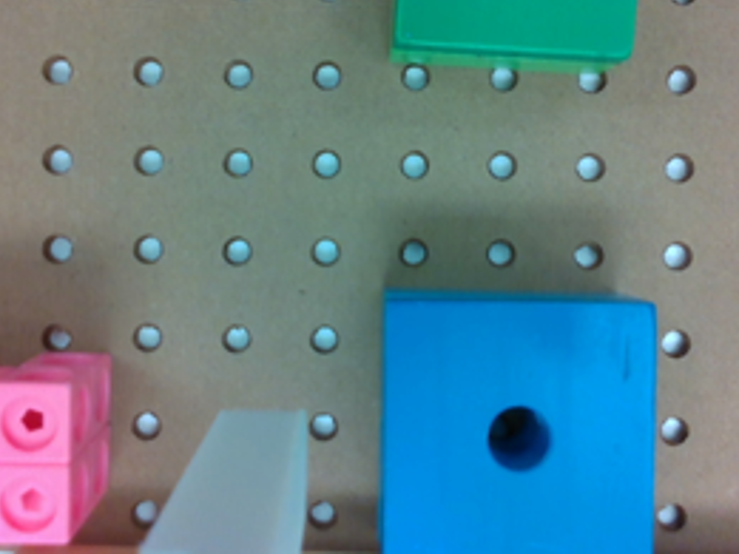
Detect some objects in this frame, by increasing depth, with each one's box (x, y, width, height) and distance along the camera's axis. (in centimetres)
- pink cube: [23, 352, 88, 77], 23.5 cm
- blue block: [381, 293, 276, 261], 25.1 cm

